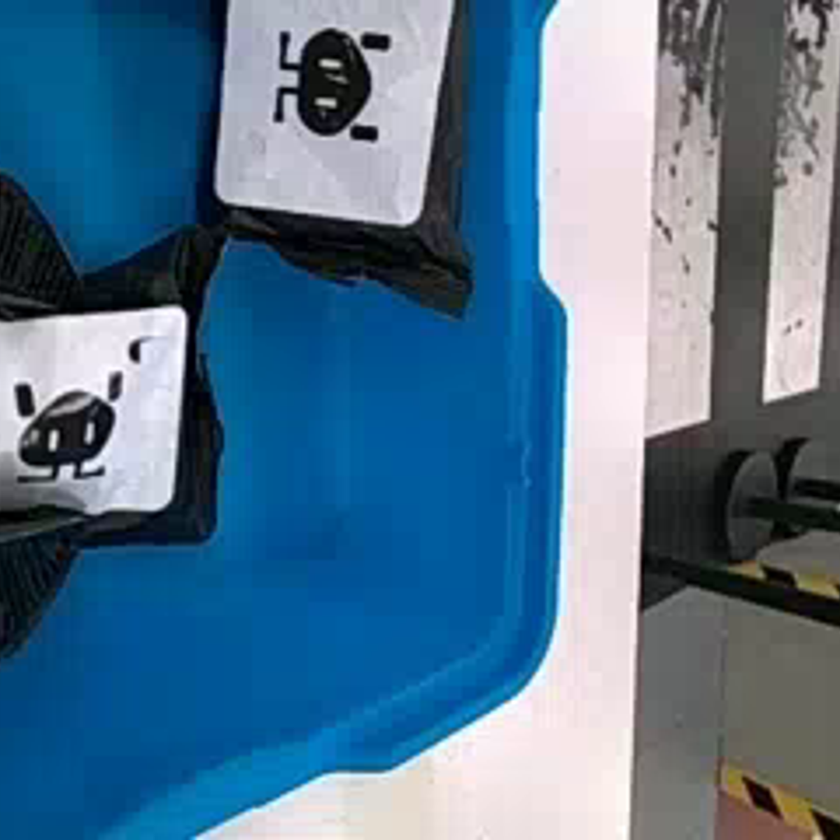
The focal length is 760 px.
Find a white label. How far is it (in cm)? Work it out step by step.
Position in the image: (334, 61)
Edges: (226, 98), (435, 114)
Apparent span = √((435 − 226)² + (114 − 98)²) = 210 px
Real span ≈ 5.4 cm
Depth = focal length × real span ÷ apparent span = 760 × 5.4 ÷ 210 = 19.5 cm
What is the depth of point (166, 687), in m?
0.203
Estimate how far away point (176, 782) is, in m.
0.173
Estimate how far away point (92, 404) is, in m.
0.182
